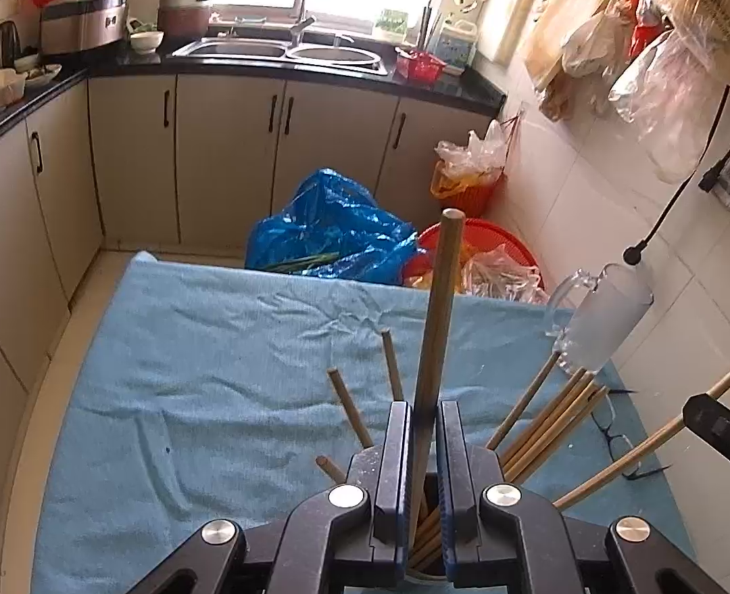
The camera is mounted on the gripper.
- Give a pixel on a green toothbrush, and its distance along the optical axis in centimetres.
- I don't see the green toothbrush anywhere in the frame.
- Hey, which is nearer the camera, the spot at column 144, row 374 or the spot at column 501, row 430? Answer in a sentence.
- The spot at column 501, row 430 is in front.
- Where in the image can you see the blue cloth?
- column 211, row 370
